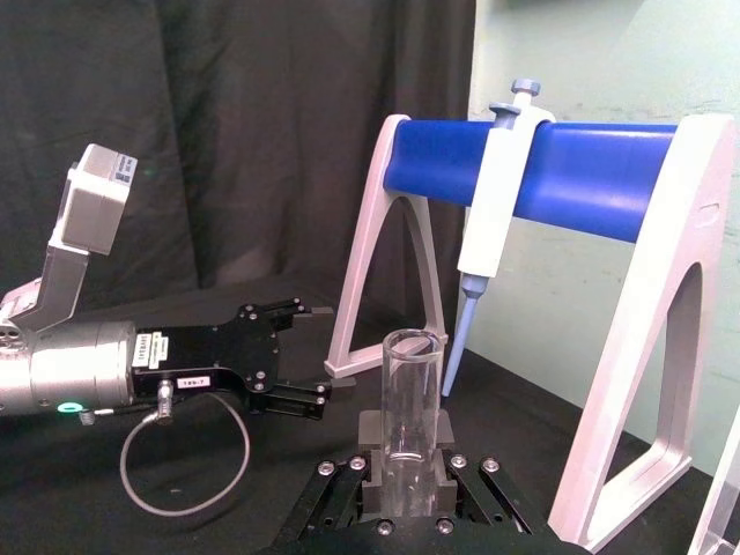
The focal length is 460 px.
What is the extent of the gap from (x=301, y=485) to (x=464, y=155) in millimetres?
299

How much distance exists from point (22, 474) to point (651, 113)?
0.805m

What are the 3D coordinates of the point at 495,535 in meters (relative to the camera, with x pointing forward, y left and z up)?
(0.097, -0.027, -0.055)

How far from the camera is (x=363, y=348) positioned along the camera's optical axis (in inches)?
22.71

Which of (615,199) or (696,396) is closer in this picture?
(615,199)

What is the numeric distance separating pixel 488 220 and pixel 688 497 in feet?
0.898

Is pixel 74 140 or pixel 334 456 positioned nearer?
pixel 334 456

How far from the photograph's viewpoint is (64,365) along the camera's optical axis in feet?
0.912

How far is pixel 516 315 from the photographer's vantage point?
2.955 ft

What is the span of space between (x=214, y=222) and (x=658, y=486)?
0.648 metres

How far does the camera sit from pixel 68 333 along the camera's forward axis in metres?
0.288

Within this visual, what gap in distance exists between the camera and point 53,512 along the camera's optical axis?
1.090ft

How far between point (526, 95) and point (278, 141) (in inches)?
19.86

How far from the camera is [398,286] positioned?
3.207 ft

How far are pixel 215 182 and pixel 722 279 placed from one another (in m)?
0.729

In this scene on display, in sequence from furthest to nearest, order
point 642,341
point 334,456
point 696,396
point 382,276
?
point 382,276
point 334,456
point 696,396
point 642,341

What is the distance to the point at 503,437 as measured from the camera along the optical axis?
1.392 feet

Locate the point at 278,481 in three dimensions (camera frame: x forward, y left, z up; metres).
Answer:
(0.366, 0.074, -0.164)

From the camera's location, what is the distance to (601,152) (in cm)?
28.3

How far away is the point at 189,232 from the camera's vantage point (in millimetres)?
698

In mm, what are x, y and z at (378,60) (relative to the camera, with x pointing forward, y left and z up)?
(750, -16, 360)

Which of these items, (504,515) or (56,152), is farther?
(56,152)

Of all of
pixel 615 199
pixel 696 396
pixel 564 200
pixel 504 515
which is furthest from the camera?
pixel 696 396
